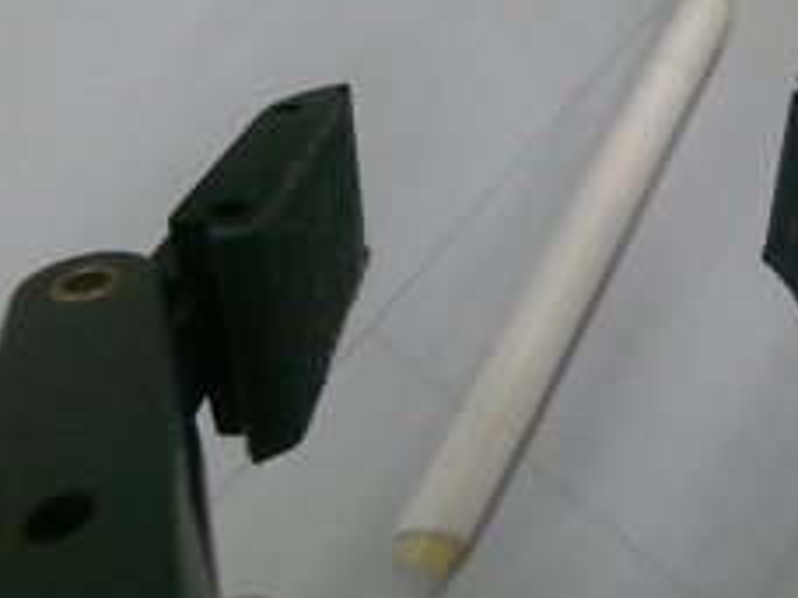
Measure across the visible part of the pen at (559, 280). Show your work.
Actual span ≈ 1.4 cm
Edge pixels: (537, 269), (596, 300)
Span in pixels = √((596 - 537)² + (300 - 269)²) = 67 px
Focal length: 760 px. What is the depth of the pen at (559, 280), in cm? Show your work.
Distance = focal length × actual span / span in pixels = 760 × 1.4 / 67 = 15.9 cm
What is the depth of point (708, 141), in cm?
17.8
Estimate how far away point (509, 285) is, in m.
0.17
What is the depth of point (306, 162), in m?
0.09
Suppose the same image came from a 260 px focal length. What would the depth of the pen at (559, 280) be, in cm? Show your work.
Distance = focal length × actual span / span in pixels = 260 × 1.4 / 67 = 5.4 cm
